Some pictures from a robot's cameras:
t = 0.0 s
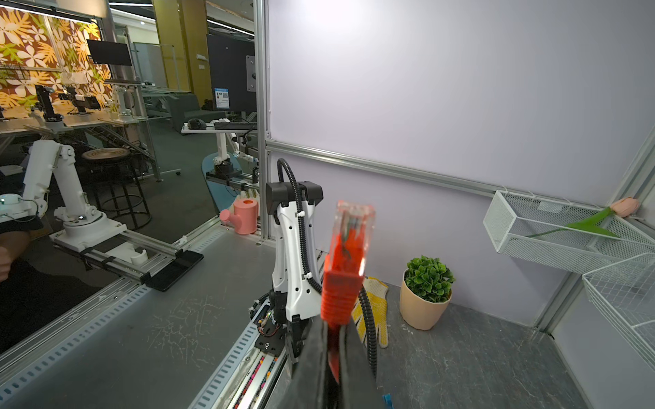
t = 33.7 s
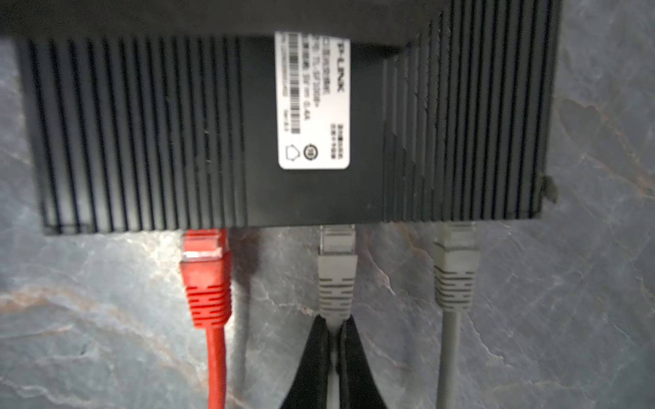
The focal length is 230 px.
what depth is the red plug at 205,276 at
Approx. 73 millimeters
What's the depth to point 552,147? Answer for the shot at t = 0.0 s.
Approx. 582 millimeters
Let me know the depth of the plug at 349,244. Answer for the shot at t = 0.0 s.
Approx. 72 millimeters
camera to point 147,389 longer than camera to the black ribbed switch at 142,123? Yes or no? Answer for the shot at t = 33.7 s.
Yes
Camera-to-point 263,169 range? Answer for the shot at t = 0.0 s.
Approx. 854 millimeters
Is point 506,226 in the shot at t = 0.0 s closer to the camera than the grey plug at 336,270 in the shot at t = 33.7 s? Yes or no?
No
